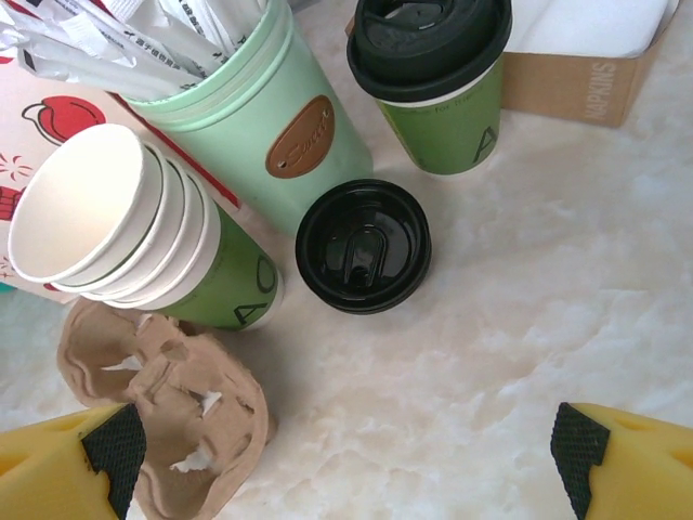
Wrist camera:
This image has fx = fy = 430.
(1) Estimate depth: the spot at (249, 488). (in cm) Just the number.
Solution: 28.1
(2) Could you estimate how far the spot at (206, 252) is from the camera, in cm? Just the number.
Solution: 23.2
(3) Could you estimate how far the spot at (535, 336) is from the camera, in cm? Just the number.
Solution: 25.2
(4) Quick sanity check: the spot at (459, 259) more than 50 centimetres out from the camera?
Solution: no
